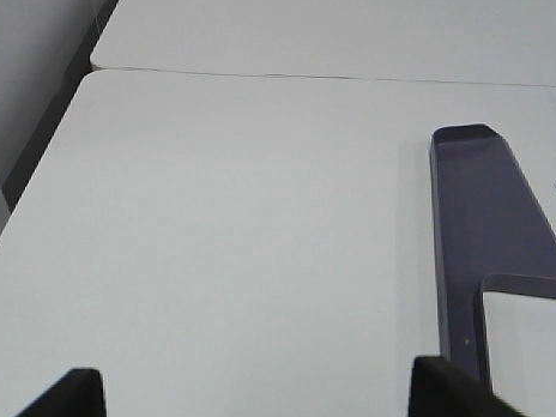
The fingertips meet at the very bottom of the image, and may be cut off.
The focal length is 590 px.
Which way must you shift to be aligned with the dustpan at (493, 233): left or right?
Answer:
right
How far ahead, along the approach direction, is the dustpan at (493, 233) from the gripper fingers? Give it in metres. No need to be exact.
Answer:
0.36
